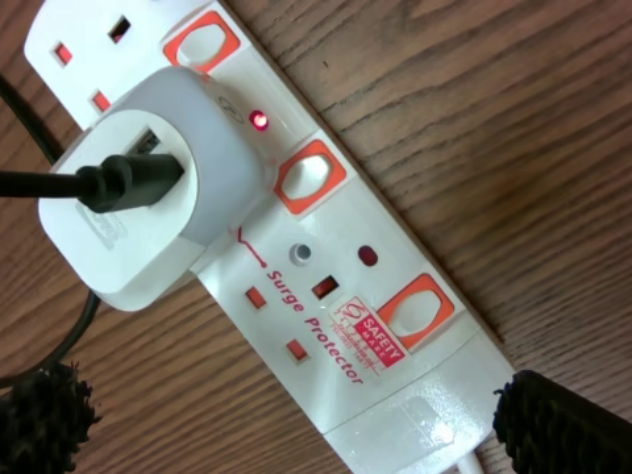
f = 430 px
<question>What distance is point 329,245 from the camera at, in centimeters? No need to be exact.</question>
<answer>About 13 centimeters.</answer>
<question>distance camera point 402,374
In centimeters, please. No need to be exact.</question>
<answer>Approximately 14 centimeters.</answer>
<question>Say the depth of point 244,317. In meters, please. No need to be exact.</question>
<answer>I'd say 0.15 meters.</answer>
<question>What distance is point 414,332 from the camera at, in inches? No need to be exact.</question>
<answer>Estimated at 5 inches.</answer>
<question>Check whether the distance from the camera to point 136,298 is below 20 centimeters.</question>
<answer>yes</answer>
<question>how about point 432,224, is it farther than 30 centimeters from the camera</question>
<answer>no</answer>
